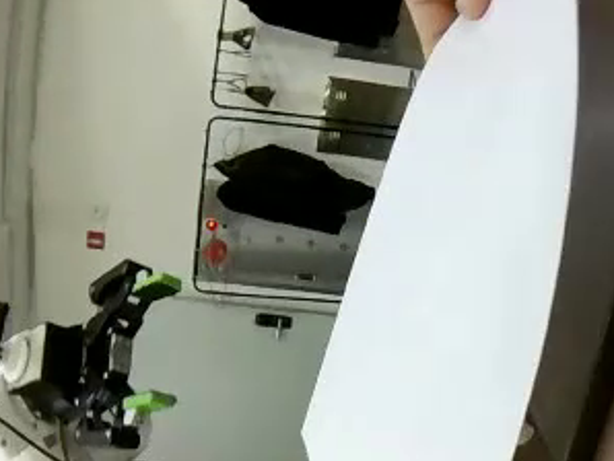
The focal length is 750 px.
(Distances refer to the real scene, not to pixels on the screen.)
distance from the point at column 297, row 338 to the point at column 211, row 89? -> approx. 167 cm
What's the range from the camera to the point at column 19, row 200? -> approx. 425 cm
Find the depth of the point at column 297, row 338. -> approx. 476 cm
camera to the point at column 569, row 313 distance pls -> approx. 54 cm
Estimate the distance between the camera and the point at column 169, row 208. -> approx. 446 cm
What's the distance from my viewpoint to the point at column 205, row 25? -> approx. 409 cm
